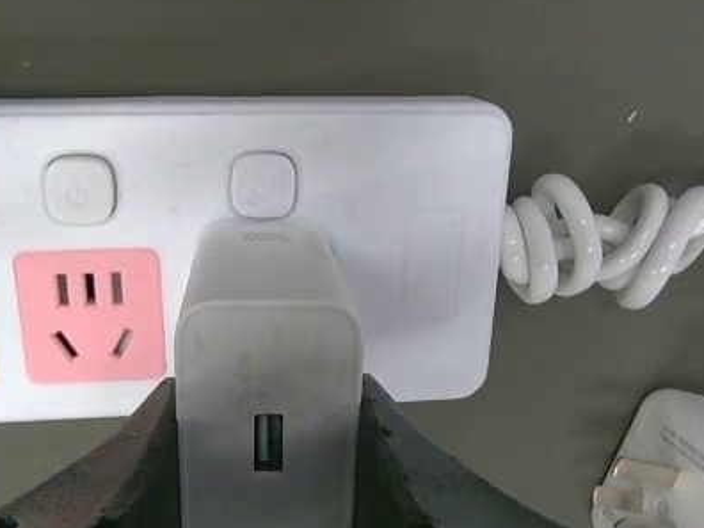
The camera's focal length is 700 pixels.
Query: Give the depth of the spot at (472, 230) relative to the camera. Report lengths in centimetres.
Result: 17 cm
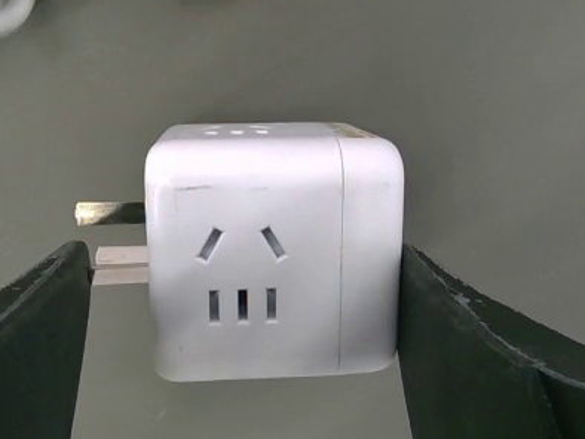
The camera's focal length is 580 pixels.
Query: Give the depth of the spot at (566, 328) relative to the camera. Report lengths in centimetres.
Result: 21 cm
